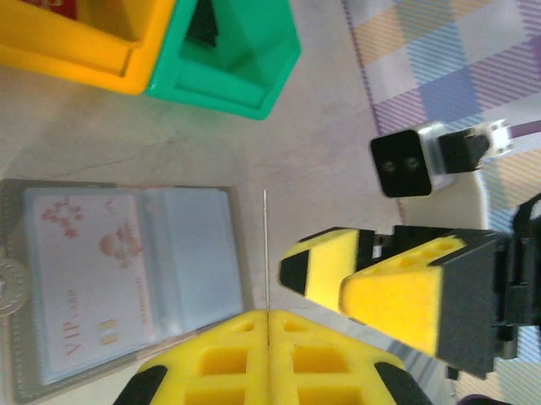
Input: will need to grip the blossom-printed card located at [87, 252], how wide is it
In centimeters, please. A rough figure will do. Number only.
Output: 5
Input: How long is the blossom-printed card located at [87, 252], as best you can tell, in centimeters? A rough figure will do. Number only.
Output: 9
